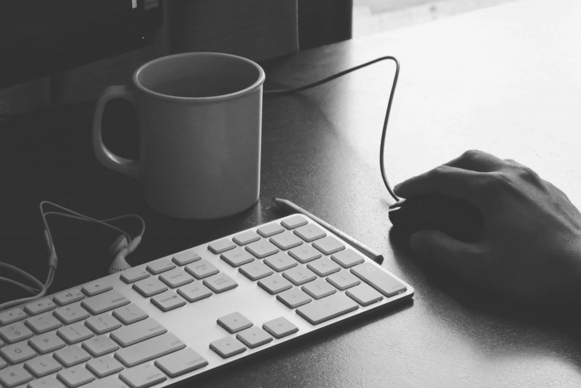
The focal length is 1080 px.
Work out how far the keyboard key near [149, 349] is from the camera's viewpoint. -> ~590 mm
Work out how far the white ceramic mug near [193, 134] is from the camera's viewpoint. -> ~694 mm
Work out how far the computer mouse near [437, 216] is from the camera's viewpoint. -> ~694 mm
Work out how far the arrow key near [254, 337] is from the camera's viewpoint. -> ~603 mm
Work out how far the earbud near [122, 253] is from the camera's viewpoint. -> ~678 mm
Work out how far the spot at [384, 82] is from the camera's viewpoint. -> ~958 mm
